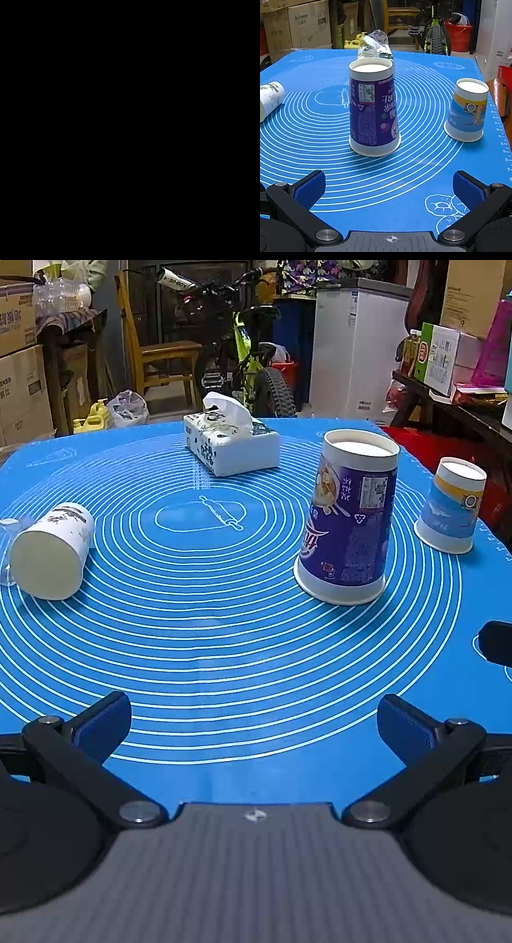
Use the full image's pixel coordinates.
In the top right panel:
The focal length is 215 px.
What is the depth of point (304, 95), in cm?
45.6
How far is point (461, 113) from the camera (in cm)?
31.1
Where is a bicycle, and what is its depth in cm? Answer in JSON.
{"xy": [433, 16], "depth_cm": 115.8}
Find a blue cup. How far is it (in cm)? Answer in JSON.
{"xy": [467, 109], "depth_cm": 30.3}
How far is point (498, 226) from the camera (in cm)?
5.6
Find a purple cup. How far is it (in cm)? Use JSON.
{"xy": [374, 109], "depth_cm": 26.7}
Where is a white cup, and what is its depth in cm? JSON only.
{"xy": [263, 101], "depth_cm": 35.0}
